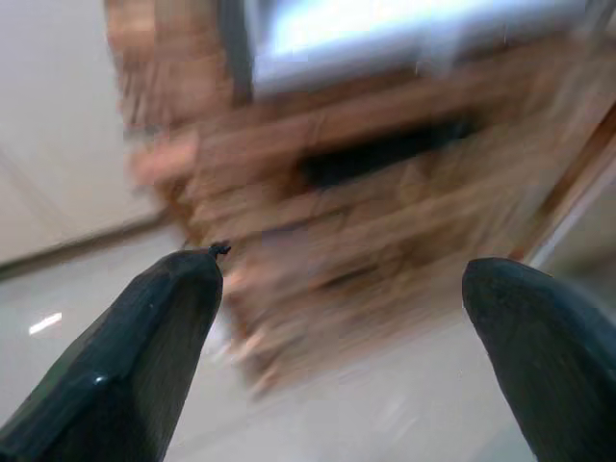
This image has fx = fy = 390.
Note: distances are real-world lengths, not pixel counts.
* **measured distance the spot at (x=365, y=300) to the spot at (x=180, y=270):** 74.7 cm
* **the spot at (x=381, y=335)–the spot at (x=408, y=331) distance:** 6.2 cm
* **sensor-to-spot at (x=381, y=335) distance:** 88.4 cm
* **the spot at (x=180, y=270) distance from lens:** 7.8 cm
